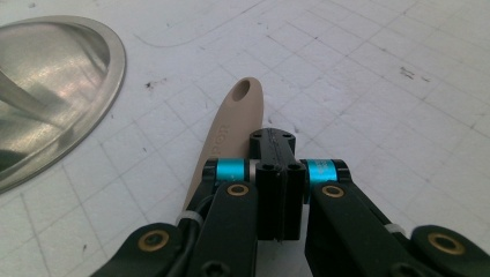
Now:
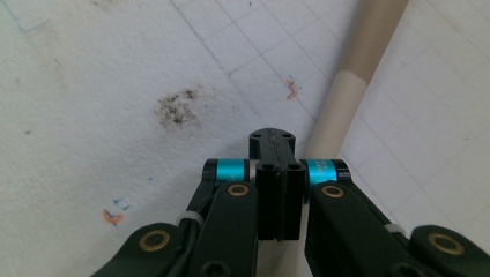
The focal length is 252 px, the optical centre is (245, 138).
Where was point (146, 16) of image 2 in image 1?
out of view
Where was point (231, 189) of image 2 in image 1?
on the gripper
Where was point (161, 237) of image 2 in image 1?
on the gripper
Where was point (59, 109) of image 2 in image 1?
out of view
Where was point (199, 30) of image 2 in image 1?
out of view
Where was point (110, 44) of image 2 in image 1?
out of view
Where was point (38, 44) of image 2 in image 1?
out of view
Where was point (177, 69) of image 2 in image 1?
out of view
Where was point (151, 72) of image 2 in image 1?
out of view
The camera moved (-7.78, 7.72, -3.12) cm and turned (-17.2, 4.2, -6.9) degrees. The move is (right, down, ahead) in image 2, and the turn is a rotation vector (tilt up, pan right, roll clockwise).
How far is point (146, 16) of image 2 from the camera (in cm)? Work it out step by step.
In image 1: out of view, so can't triangulate
Estimated depth ≈ 12.9 cm
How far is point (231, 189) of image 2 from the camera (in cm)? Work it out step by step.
In image 1: it moves with the camera, so can't triangulate
Estimated depth ≈ 6.6 cm
